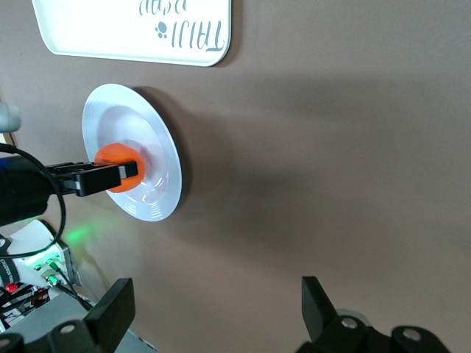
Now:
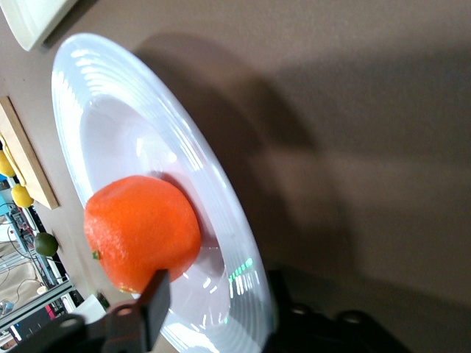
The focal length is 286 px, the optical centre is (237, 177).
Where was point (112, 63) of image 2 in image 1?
[137, 100]
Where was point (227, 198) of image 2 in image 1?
[173, 149]
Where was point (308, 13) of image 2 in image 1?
[199, 106]
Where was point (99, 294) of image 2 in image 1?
[41, 220]
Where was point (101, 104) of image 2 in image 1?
[120, 106]
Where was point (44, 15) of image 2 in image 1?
[75, 42]
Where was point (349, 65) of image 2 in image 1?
[207, 121]
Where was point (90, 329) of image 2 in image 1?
on the gripper
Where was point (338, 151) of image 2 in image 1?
[204, 140]
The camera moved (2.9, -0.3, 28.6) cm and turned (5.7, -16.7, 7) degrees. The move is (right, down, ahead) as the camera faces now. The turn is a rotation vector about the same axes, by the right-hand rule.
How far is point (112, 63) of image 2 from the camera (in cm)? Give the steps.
In image 1: (137, 100)
Lens distortion: small
Without the rotation = (137, 100) rotated by (-5.7, 16.7, -7) degrees = (219, 140)
Disparity in x = 219 − 112 = 107 px
Pixels from centre = 219 − 237 = -18 px
Depth = (focal length × move right − pixels from centre × move ahead) / disparity = (286 × 2.9 − (-18) × 28.6) / 107 = (829.4 − (-514.8)) / 107 = 1344.2 / 107 = 12.6 cm
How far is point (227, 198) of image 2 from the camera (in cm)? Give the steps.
In image 1: (173, 149)
Lens distortion: small
Without the rotation = (173, 149) rotated by (-5.7, 16.7, -7) degrees = (256, 181)
Disparity in x = 256 − 227 = 29 px
Pixels from centre = 256 − 237 = 19 px
Depth = (focal length × move right − pixels from centre × move ahead) / disparity = (286 × 2.9 − 19 × 28.6) / 29 = (829.4 − 543.4) / 29 = 286 / 29 = 9.9 cm
